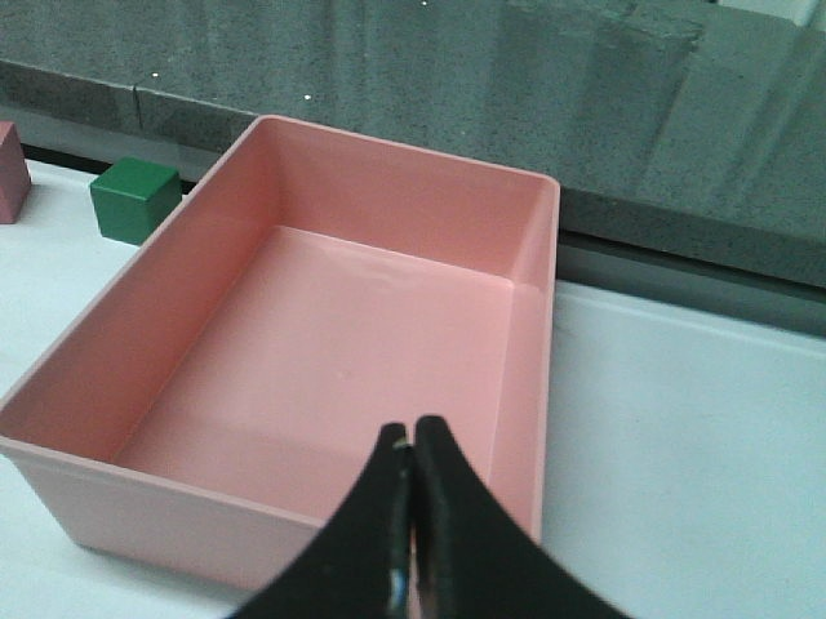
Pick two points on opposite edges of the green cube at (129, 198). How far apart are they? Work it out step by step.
Real size ≈ 6.9 cm
Edges: (100, 228), (162, 166)
Size in pixels = √((162 − 100)² + (228 − 166)²) = 88 px
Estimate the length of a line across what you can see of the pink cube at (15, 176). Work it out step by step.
Real size ≈ 7.3 cm
Edges: (15, 130), (15, 221)
Size in pixels = 221 − 130 = 91 px
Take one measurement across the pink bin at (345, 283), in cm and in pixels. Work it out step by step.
Real size ≈ 24.5 cm
Edges: (58, 340), (548, 368)
Size in pixels = √((548 − 58)² + (368 − 340)²) = 491 px
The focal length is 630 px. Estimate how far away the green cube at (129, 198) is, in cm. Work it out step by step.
Distance from the camera = focal length × real size ÷ size in pixels = 630 × 6.9 ÷ 88 = 49.4 cm
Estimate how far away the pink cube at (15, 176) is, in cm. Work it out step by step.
Distance from the camera = focal length × real size ÷ size in pixels = 630 × 7.3 ÷ 91 = 50.5 cm
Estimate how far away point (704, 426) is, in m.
0.439
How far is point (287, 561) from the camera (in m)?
0.281
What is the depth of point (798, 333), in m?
0.529
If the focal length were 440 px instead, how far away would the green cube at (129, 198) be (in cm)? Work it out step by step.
Distance from the camera = focal length × real size ÷ size in pixels = 440 × 6.9 ÷ 88 = 34.5 cm
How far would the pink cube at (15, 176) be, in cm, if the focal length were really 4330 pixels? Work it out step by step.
Distance from the camera = focal length × real size ÷ size in pixels = 4330 × 7.3 ÷ 91 = 347.4 cm
